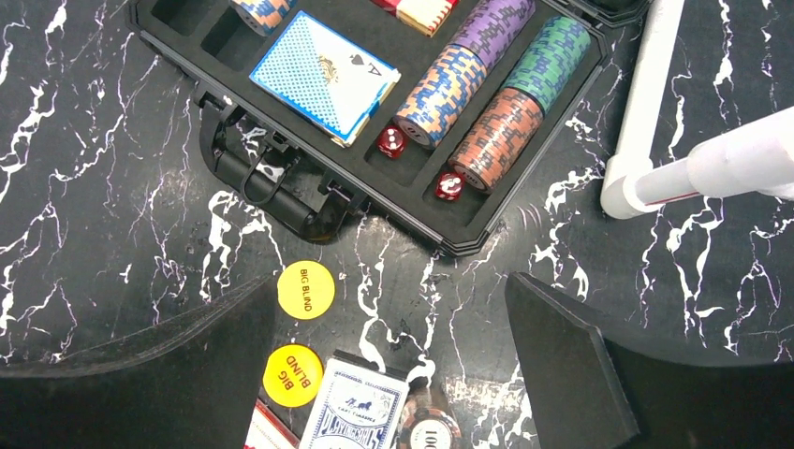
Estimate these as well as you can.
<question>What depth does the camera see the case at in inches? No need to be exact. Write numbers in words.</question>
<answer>thirteen inches</answer>
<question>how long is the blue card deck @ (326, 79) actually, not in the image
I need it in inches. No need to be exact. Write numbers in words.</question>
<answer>four inches</answer>
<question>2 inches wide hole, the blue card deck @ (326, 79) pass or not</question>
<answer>no</answer>
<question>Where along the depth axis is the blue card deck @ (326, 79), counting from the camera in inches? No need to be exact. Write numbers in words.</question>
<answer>twelve inches</answer>
